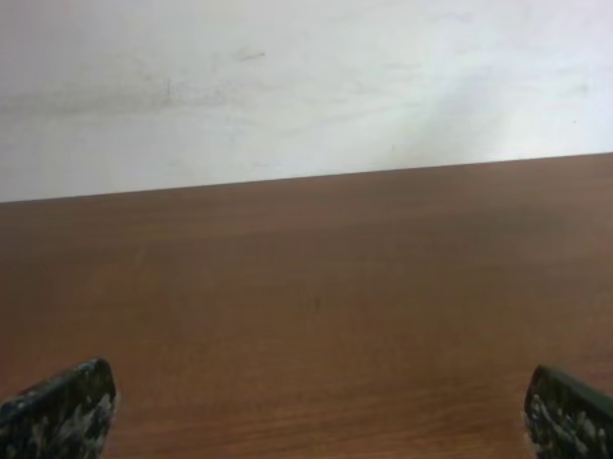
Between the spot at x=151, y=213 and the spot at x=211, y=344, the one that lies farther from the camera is the spot at x=151, y=213.
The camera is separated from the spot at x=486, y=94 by 57.8cm.
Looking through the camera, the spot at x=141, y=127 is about 59.5cm away.
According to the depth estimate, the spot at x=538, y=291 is 37.0cm from the camera.
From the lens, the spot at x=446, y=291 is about 38.2cm away.
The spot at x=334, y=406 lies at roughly 28.9cm from the camera.
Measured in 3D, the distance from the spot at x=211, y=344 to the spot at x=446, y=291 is 20.9cm.
